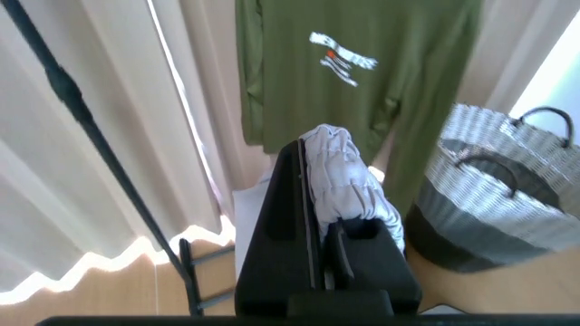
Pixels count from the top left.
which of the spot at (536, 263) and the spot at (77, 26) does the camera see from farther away spot at (536, 263)
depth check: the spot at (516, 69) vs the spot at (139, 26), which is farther spot at (516, 69)
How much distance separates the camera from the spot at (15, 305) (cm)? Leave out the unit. 110.3
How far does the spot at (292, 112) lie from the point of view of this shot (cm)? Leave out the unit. 80.3
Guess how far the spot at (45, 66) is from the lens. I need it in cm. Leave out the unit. 43.3
